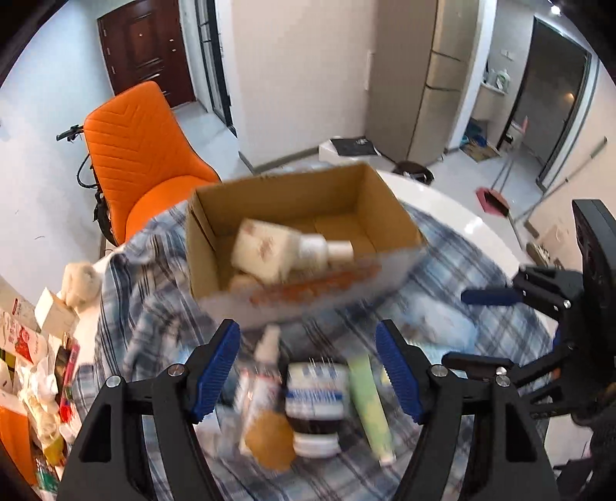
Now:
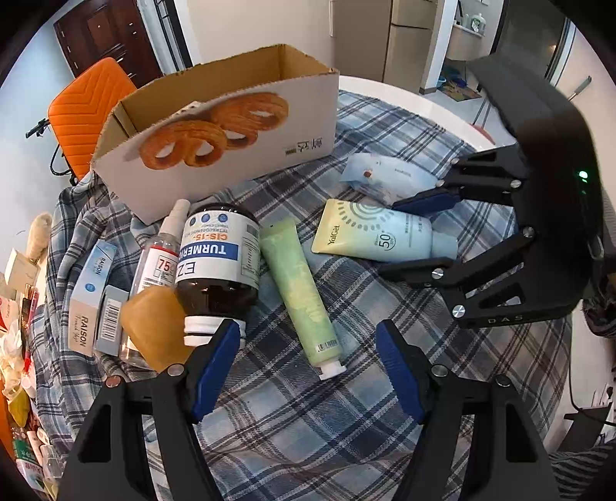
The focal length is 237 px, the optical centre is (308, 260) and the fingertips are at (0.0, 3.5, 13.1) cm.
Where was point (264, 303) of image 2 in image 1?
[348, 419]
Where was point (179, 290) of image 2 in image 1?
[291, 417]
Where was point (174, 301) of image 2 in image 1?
[284, 423]
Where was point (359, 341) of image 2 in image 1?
[403, 439]
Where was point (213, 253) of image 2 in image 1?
[327, 399]
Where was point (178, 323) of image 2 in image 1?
[288, 437]
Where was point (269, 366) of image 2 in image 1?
[344, 455]
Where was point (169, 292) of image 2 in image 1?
[280, 417]
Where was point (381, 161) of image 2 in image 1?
[435, 308]
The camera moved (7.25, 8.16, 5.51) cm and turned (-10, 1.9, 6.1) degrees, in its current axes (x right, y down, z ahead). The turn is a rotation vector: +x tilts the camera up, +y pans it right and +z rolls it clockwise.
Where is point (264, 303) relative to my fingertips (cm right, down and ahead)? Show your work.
Match in image 1: (348, 419)
Lens distortion: too large to triangulate
Depth ≈ 16.3 cm
Right of the camera = (x - centre x) × depth / focal length = (264 - 308) × 16.3 / 237 = -3.0 cm
Down from the camera = (y - centre y) × depth / focal length = (303 - 260) × 16.3 / 237 = 3.0 cm
From the fingertips = (right, down, depth) - fingertips = (-3.0, 3.0, 16.3) - (0.0, 3.5, 13.1) = (-3.0, -0.5, 3.2) cm
Between the fingers? no
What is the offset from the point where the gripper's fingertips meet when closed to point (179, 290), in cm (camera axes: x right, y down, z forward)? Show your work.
Match in image 1: (291, 417)
Lens distortion: too large to triangulate
Depth ≈ 12.2 cm
Right of the camera ≈ -7.4 cm
Down from the camera ≈ 1.7 cm
From the fingertips = (right, down, depth) - fingertips = (-7.4, 1.7, 12.2) - (0.0, 3.5, 13.1) = (-7.4, -1.8, -0.9) cm
Between the fingers? no
